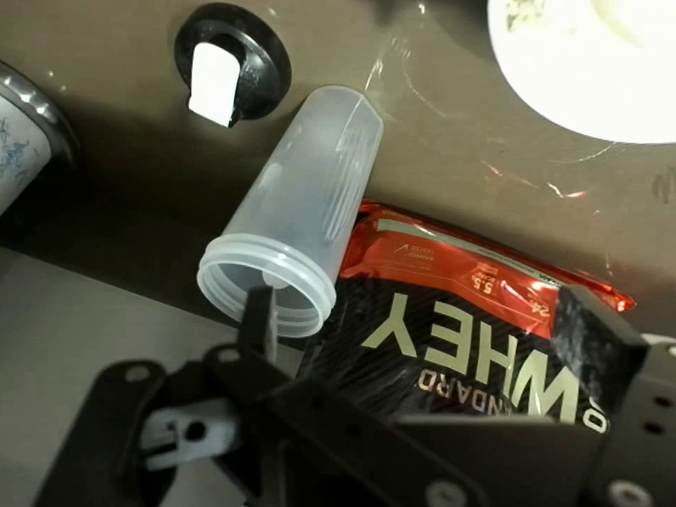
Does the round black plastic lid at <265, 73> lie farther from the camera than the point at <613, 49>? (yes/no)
yes

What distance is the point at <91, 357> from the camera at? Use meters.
0.560 m

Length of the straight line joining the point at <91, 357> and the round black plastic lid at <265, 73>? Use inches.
14.5 in

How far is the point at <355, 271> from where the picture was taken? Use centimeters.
45.3 cm

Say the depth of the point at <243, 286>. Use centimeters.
36.8 cm

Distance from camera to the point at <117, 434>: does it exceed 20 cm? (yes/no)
no

